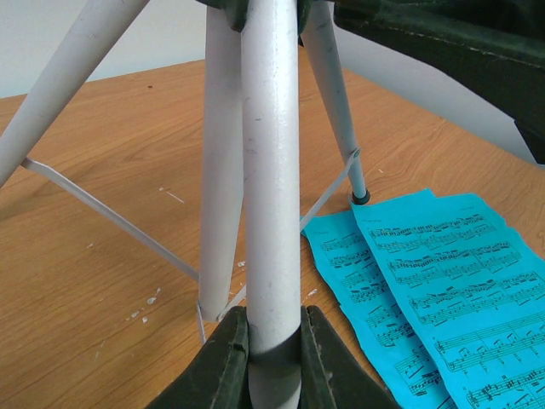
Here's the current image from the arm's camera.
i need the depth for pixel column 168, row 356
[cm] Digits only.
23.5

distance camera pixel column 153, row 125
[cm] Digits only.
43.2

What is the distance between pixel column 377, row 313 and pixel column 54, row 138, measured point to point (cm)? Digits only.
39.6

